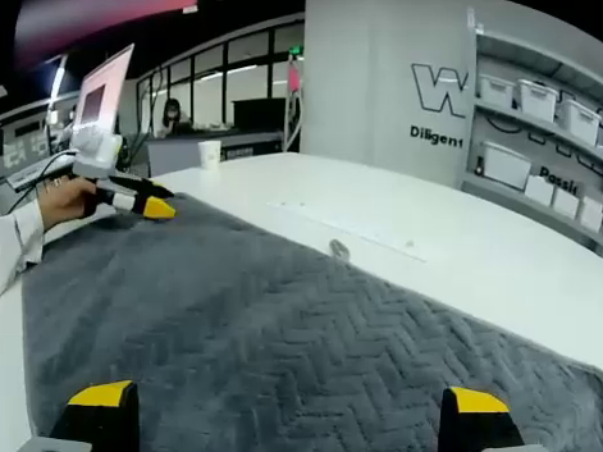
nearest to cam (the surface at (184, 182)|the bench seen at (471, 242))	the bench seen at (471, 242)
the surface at (316, 56) distance to camera	2.48 meters
viewer distance to the surface at (402, 135)	2.41 meters
deeper object, the surface at (293, 328) vs the surface at (416, 82)	the surface at (416, 82)
the surface at (416, 82) to the bench seen at (471, 242) straight line	2.39 meters
the surface at (161, 141) vs the surface at (289, 327) closest	the surface at (289, 327)
Euclidean distance the surface at (184, 182) to the surface at (293, 328)	0.57 meters
